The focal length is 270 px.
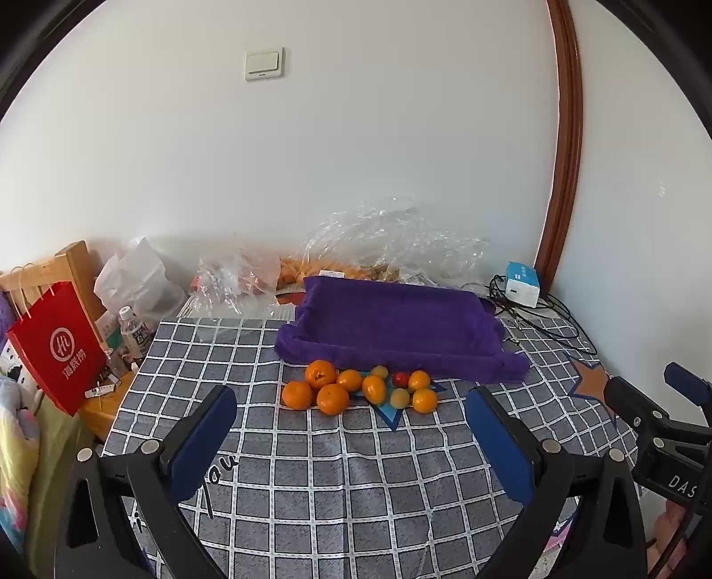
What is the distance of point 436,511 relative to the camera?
222mm

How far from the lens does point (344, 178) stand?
576 millimetres

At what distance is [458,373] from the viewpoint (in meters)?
0.385

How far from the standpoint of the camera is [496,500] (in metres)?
0.224

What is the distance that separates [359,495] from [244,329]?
0.327 metres

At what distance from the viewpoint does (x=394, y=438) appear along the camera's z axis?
0.303m

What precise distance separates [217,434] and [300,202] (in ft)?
1.960

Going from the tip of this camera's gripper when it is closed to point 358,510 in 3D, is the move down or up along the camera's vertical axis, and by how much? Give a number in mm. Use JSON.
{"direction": "down", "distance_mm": 171}

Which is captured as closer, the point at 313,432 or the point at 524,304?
the point at 313,432

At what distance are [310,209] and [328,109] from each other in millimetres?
244

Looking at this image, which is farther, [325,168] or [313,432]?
[325,168]

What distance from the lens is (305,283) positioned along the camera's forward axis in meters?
0.548

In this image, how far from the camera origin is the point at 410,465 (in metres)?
0.274

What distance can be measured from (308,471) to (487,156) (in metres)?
0.742

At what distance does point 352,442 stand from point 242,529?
16.6 cm

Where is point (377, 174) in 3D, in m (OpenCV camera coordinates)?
(0.059, -0.309, 0.574)

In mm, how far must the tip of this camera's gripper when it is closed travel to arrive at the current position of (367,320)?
367

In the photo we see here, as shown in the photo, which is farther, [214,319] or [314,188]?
[314,188]

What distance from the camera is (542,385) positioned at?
360 mm

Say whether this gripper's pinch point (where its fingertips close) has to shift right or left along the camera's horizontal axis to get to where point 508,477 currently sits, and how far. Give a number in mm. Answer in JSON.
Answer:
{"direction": "right", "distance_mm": 50}

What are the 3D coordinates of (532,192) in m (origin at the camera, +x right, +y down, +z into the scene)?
(0.506, -0.328, 0.594)

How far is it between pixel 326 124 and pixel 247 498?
672 mm

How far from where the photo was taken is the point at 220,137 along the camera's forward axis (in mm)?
492

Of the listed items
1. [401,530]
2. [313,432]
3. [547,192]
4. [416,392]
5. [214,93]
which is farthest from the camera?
[547,192]

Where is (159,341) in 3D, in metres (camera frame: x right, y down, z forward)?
(-0.342, 0.058, 0.397)

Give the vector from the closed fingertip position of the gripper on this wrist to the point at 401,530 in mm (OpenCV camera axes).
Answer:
(50, 187, 76)

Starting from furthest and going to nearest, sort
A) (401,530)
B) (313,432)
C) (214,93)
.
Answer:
(214,93) > (313,432) > (401,530)
